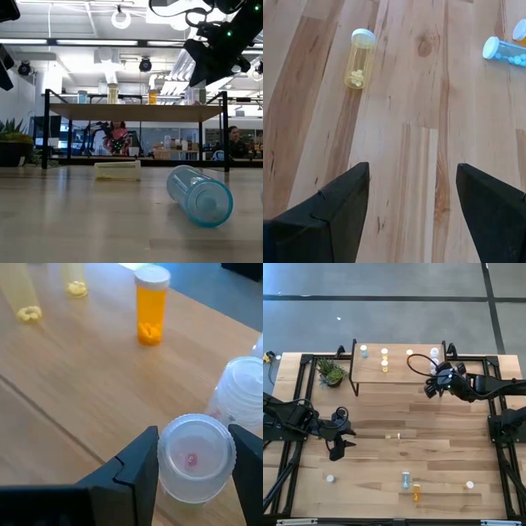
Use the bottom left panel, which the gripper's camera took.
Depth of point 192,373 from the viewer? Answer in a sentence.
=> The distance from the camera to point 192,373 is 19.5 centimetres.
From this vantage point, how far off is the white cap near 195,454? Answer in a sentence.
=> The camera is separated from the white cap near 195,454 by 8.8 centimetres.
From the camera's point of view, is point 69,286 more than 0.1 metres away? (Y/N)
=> Y.
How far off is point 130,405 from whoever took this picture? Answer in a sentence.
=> From the lens, point 130,405 is about 17.8 centimetres away.
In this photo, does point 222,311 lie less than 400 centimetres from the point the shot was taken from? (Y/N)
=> Y.
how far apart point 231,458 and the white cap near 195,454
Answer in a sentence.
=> The straight-line distance between point 231,458 and the white cap near 195,454 is 1.4 centimetres.
